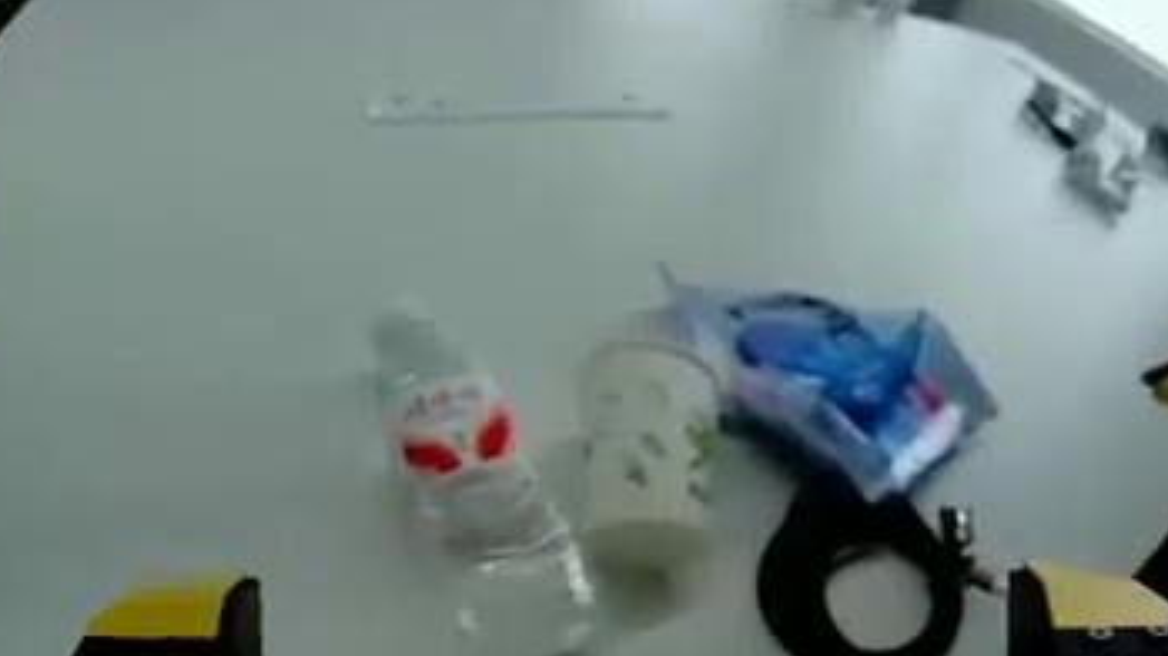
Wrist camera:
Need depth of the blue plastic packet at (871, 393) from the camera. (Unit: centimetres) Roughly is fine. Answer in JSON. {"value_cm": 35}
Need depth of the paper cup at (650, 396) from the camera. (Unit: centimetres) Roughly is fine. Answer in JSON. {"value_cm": 29}
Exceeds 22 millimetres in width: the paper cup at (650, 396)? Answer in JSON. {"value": true}
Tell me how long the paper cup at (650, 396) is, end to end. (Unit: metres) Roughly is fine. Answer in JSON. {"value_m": 0.10}
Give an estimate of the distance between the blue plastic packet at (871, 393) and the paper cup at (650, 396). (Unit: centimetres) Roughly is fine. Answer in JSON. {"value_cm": 13}
